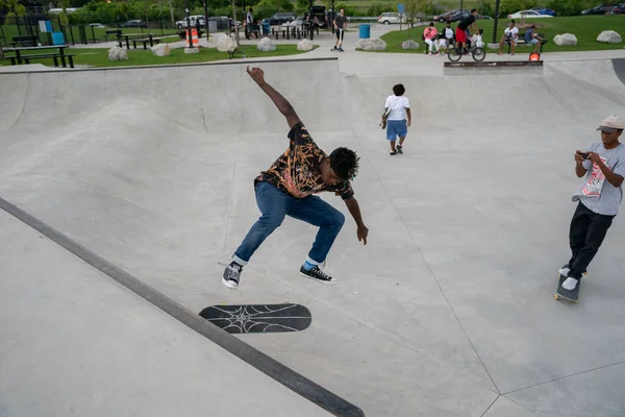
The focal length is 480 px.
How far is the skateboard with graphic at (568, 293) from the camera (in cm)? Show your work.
Endpoints: (562, 275), (556, 300)
Actual size ≈ 23.2 cm
Apparent size = √((562 − 556)² + (300 − 275)²) = 26 px
Distance from the camera = focal length × actual size ÷ apparent size = 480 × 23.2 ÷ 26 = 428.3 cm
